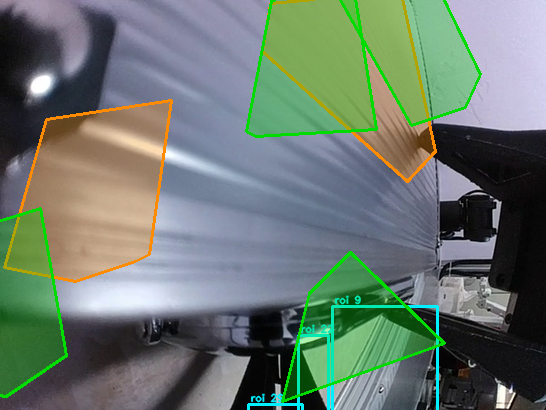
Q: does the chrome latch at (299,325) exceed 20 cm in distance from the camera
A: No.
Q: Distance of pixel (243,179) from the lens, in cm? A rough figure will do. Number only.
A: 6
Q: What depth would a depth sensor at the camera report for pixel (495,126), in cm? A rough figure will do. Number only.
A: 58
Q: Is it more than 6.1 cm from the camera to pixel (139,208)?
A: No.
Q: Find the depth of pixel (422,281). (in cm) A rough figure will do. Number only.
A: 47
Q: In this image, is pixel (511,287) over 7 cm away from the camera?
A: Yes.
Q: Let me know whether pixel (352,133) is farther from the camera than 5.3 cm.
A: Yes.
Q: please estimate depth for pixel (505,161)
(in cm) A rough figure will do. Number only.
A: 11
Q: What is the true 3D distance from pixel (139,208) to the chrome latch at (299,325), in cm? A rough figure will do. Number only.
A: 6
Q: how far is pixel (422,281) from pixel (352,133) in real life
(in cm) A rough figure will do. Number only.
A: 48
